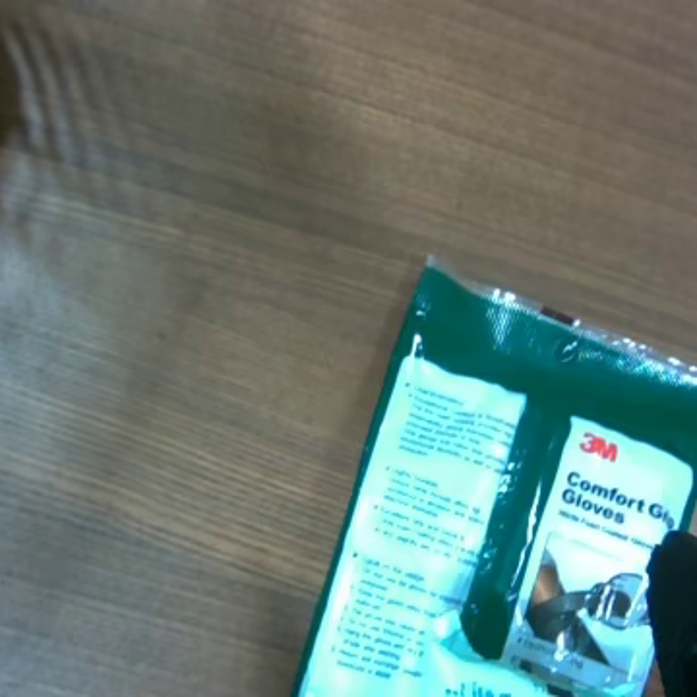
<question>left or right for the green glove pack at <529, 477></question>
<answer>right</answer>
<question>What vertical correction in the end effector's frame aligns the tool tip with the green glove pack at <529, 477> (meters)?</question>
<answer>0.077 down</answer>
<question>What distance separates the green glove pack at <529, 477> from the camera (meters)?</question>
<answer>0.240</answer>
